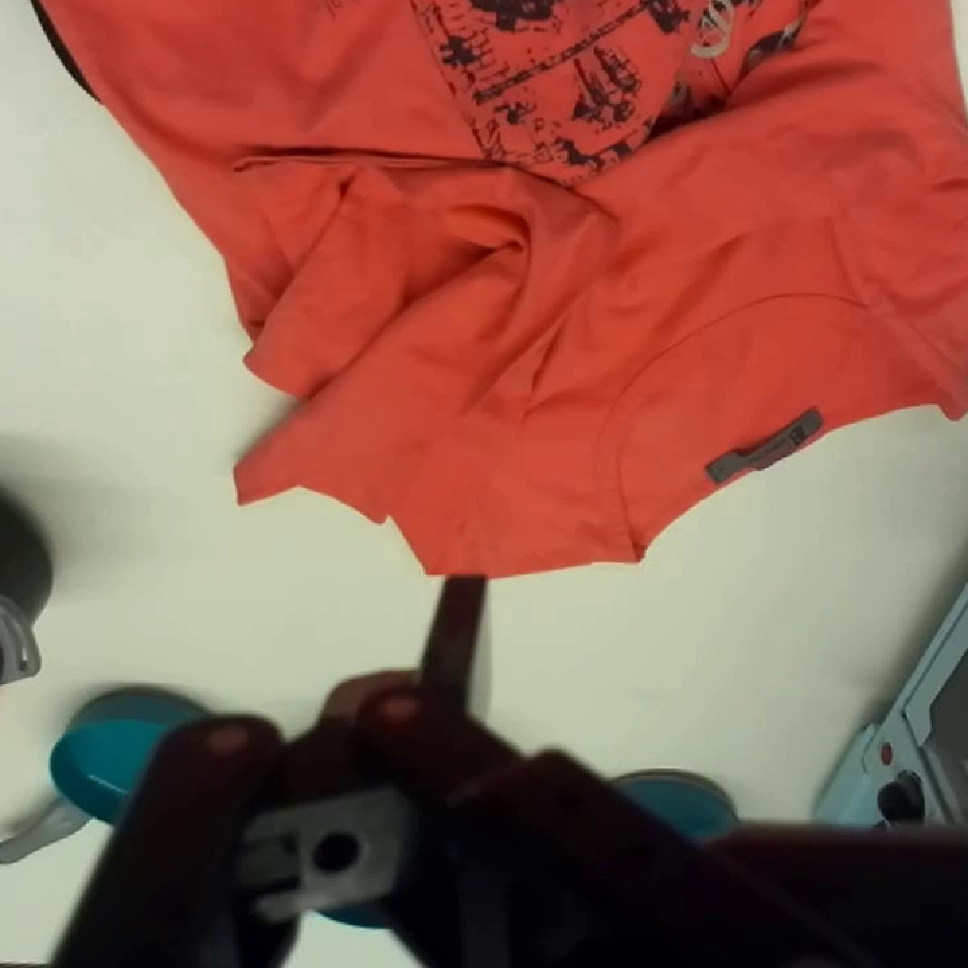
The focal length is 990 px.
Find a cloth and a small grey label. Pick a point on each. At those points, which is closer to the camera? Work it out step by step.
Cloth: at (598, 223), depth ≈ 43.7 cm
Small grey label: at (736, 461), depth ≈ 52.8 cm
Compare the depths: 43.7 < 52.8
Answer: cloth
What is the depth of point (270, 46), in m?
0.395
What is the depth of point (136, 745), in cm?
64.7
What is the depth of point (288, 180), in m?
0.419
